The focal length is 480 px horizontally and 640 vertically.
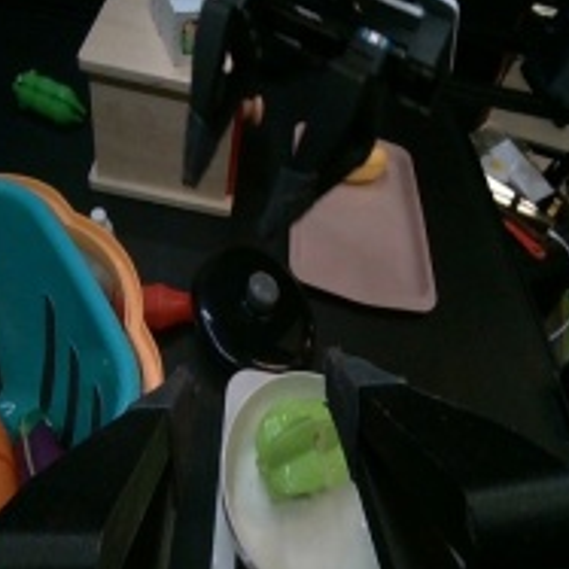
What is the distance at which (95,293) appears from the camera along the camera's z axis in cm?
23.6

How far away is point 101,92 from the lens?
438 millimetres

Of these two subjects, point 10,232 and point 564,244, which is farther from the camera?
point 564,244

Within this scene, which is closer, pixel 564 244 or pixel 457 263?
pixel 457 263

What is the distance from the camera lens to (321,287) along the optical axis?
0.460 meters

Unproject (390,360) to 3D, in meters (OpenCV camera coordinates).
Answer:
(0.095, 0.052, 0.435)

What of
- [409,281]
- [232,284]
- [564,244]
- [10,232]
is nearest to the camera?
[10,232]

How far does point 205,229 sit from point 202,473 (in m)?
0.213

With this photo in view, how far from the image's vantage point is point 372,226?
1.792 ft

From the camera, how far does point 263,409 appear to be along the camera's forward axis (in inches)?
13.04

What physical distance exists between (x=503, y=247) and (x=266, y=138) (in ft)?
0.978

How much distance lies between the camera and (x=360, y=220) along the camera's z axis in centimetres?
54.7

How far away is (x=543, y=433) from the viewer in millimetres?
425

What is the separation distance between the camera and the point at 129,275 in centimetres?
25.2

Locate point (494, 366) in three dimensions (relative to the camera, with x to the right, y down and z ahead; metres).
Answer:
(0.196, 0.058, 0.457)

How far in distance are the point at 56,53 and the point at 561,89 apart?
839 millimetres

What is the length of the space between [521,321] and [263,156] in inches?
12.33

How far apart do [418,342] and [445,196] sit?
0.684ft

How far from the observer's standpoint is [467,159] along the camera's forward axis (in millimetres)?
664

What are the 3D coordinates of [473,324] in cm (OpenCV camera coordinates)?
(18.6, 3.0, 48.5)

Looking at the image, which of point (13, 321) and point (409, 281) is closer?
point (13, 321)

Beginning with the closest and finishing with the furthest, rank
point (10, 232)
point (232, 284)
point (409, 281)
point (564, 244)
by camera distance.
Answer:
point (10, 232) → point (232, 284) → point (409, 281) → point (564, 244)

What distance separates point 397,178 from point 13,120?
1.538 ft
